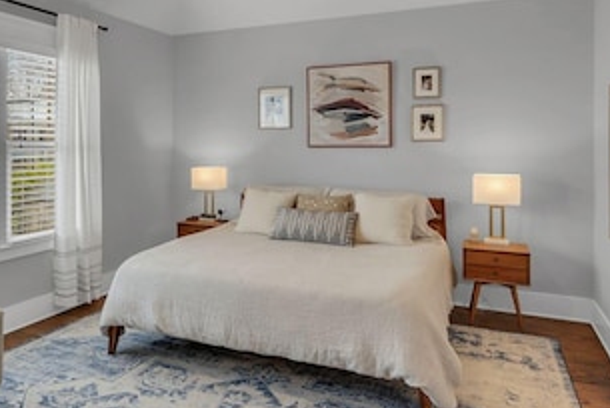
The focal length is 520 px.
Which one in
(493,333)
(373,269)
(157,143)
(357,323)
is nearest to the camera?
(357,323)

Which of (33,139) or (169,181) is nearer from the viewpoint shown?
(33,139)

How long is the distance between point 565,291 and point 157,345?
323 cm

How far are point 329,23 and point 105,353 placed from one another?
352 centimetres

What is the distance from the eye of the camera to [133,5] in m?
4.58

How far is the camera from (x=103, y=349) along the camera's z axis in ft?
11.4

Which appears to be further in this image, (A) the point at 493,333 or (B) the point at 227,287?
(A) the point at 493,333

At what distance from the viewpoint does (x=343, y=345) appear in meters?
2.83

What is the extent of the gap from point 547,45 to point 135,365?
156 inches

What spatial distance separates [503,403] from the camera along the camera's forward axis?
122 inches

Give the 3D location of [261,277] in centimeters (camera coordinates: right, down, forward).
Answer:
(-28, 41, 307)

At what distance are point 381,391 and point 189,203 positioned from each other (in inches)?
125

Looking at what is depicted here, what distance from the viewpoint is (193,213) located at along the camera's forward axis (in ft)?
18.5

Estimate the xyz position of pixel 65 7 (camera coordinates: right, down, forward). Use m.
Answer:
(-2.05, -1.68, 4.02)

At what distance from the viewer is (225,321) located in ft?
9.93

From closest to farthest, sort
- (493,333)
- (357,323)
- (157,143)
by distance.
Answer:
(357,323) → (493,333) → (157,143)

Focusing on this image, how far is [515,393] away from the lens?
3.23 metres

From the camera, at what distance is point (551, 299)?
4.68 m

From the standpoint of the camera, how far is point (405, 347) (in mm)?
2733

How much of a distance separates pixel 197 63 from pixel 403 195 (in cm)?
261

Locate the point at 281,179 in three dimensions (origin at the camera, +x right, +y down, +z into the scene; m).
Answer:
(-0.28, -0.27, 5.25)

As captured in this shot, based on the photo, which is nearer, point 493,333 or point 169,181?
point 493,333

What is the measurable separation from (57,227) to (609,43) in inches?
170
